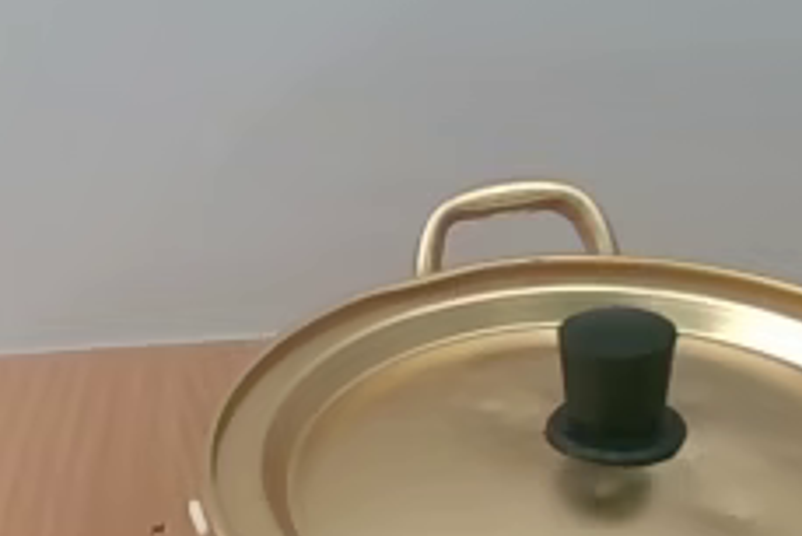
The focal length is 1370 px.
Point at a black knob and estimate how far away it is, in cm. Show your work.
Position in the image: (618, 348)
Edges: (616, 306), (616, 464)
Apparent size = 464 - 306 = 158 px
Actual size ≈ 3.2 cm
Distance = focal length * actual size / apparent size = 1370 * 3.2 / 158 = 27.7 cm
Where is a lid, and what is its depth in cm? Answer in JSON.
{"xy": [541, 488], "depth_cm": 26.9}
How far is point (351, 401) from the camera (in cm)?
31.8
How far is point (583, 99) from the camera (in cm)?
45.0
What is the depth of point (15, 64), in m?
0.45
